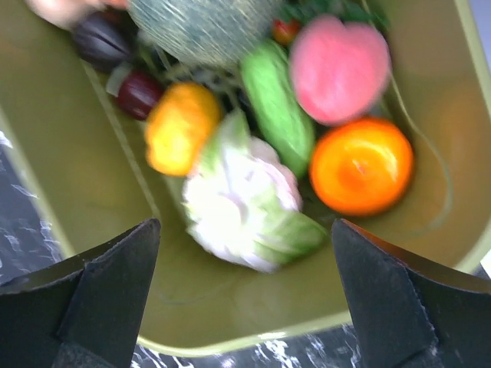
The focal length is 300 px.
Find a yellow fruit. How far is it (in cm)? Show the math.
Pixel: (185, 118)
Edge pixels: (154, 168), (203, 87)
Size in pixels = √((203 - 154)² + (168 - 87)²) = 95 px
Actual size ≈ 8.9 cm
Depth = focal length × actual size / size in pixels = 300 × 8.9 / 95 = 28.1 cm
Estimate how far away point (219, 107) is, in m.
0.290
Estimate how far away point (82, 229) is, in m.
0.224
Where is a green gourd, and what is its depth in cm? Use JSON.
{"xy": [285, 126], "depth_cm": 25.9}
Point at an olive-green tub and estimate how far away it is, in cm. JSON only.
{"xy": [77, 155], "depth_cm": 24.5}
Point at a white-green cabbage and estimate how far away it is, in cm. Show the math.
Pixel: (242, 201)
Edge pixels: (200, 152), (288, 262)
Size in pixels = √((288 - 200)² + (262 - 152)²) = 141 px
Actual size ≈ 12.0 cm
Depth = focal length × actual size / size in pixels = 300 × 12.0 / 141 = 25.5 cm
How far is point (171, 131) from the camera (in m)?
0.267
